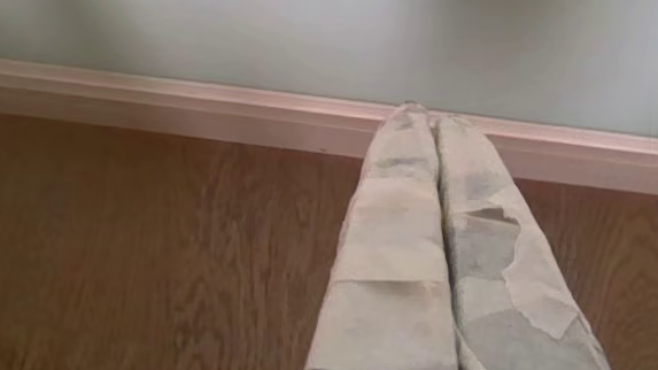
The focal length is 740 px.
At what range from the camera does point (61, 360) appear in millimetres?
681

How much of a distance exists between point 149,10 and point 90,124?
0.20m

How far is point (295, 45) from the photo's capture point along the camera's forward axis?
2.112ft

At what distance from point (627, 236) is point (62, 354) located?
21.95 inches

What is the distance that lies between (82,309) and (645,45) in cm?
55.0

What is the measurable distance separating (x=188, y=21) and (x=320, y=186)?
0.21 metres

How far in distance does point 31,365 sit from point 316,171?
0.32 metres

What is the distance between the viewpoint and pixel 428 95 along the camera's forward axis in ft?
2.23

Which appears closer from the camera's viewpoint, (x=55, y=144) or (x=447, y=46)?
(x=447, y=46)

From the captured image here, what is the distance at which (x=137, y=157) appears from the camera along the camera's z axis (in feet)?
2.52

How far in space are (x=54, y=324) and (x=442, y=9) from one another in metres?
0.45

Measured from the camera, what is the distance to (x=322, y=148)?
76.4 centimetres

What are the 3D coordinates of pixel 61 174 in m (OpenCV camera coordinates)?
(-0.270, -0.011, 0.761)

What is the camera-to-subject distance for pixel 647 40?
1.859 ft

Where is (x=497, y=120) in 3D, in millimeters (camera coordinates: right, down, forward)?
(163, -61, 695)

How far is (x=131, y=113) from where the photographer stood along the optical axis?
0.76 metres

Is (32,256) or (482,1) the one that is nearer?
(482,1)

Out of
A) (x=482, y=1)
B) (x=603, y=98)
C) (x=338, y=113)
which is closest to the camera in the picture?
(x=482, y=1)

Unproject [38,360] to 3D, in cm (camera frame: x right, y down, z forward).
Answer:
(-26.2, 16.0, 68.1)

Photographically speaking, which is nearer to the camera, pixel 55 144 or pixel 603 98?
pixel 603 98

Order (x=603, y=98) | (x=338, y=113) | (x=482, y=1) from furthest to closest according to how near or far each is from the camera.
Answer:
(x=338, y=113), (x=603, y=98), (x=482, y=1)

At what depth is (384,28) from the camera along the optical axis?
0.60 metres

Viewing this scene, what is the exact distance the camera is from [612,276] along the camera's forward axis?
0.71m
